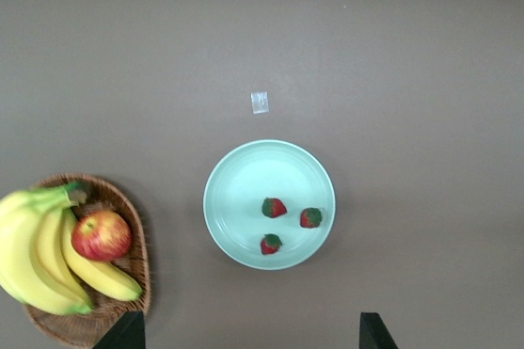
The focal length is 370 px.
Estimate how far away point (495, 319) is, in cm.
59.3
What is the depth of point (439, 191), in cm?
56.7
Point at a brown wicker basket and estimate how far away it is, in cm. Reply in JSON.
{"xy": [135, 225], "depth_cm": 54.8}
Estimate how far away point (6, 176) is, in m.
0.568
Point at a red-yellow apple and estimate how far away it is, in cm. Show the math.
Position in the image: (103, 234)
Endpoints: (102, 210), (102, 261)
Size in the image = 261 − 210 = 51 px
Actual size ≈ 7.3 cm
Depth = focal length × actual size ÷ size in the image = 370 × 7.3 ÷ 51 = 53.0 cm
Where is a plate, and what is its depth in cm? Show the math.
Position in the image: (246, 172)
Endpoints: (203, 205), (335, 205)
Size in the image = 335 − 203 = 132 px
Actual size ≈ 19.8 cm
Depth = focal length × actual size ÷ size in the image = 370 × 19.8 ÷ 132 = 55.5 cm
